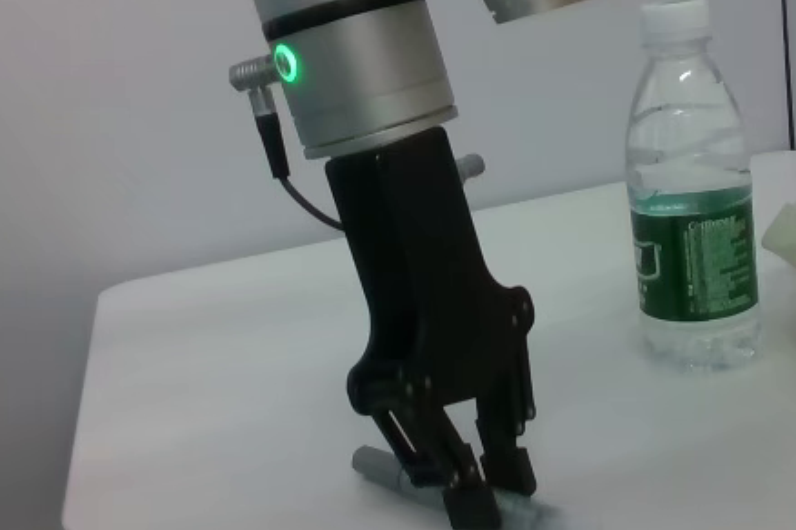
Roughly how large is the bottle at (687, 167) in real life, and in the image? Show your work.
Actual size ≈ 17.5 cm
Endpoints: (671, 3), (707, 368)
Size in pixels = √((707 - 671)² + (368 - 3)²) = 367 px
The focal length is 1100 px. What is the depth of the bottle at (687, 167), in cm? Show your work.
Distance from the camera = focal length · actual size / size in pixels = 1100 · 17.5 / 367 = 52.5 cm
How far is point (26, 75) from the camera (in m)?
0.80
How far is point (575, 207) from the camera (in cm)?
89.1
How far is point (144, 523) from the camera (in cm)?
46.3
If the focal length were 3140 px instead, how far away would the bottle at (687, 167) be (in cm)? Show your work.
Distance from the camera = focal length · actual size / size in pixels = 3140 · 17.5 / 367 = 149.7 cm
